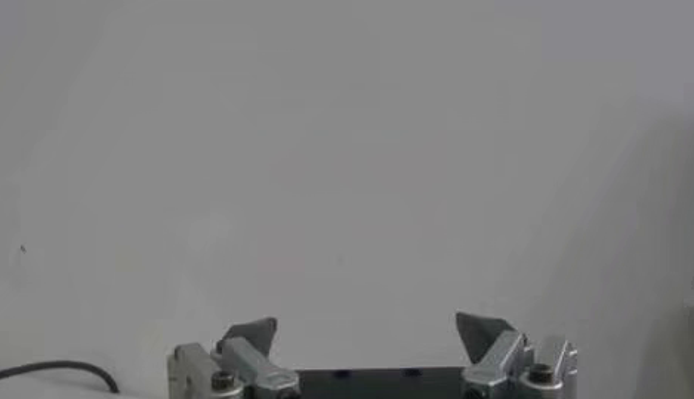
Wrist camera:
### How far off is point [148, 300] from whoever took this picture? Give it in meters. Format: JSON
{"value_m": 0.511}

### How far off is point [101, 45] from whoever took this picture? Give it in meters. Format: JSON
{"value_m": 0.525}

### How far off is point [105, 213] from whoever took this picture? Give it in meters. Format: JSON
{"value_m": 0.516}

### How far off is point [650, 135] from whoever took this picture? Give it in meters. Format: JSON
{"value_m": 0.537}

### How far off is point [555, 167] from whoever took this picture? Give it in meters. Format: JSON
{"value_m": 0.530}

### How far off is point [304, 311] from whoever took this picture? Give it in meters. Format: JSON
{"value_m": 0.513}

